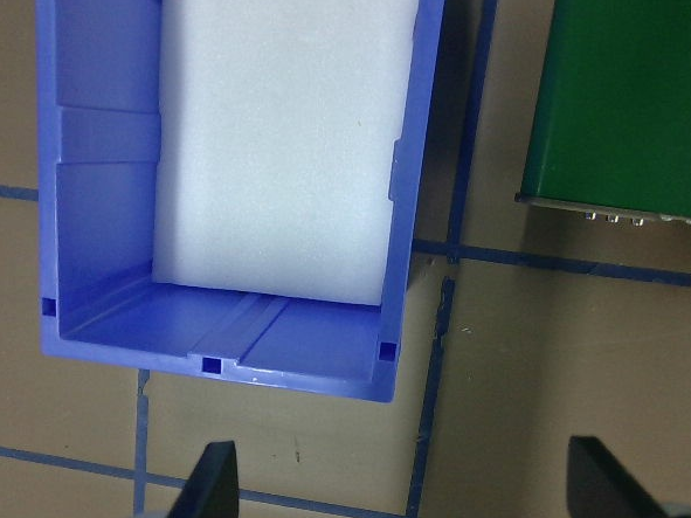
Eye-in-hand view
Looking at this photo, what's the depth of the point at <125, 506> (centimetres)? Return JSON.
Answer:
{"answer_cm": 49.3}
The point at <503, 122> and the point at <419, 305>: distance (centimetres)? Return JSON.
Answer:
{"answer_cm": 14.9}
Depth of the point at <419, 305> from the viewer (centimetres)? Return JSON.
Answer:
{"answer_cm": 41.8}
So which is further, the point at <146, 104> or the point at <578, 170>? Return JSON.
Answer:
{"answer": "point at <146, 104>"}
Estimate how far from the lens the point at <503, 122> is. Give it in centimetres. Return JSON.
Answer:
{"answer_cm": 38.2}
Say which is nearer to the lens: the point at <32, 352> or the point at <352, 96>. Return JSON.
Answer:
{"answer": "point at <352, 96>"}
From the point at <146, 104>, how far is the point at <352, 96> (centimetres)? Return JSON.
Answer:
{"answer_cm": 13.8}
